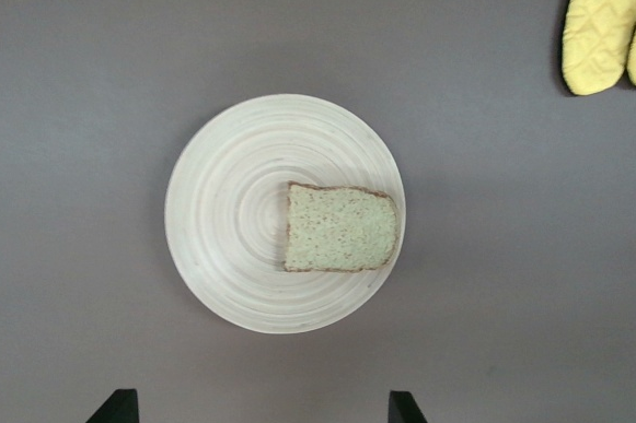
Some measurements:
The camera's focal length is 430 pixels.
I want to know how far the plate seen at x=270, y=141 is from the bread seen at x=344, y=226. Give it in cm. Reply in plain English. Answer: Around 14.0 centimetres, point to point.
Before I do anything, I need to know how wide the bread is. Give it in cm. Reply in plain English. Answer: I'd say 14.0 centimetres.
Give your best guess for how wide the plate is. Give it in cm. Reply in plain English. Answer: Somewhere near 30.3 centimetres.
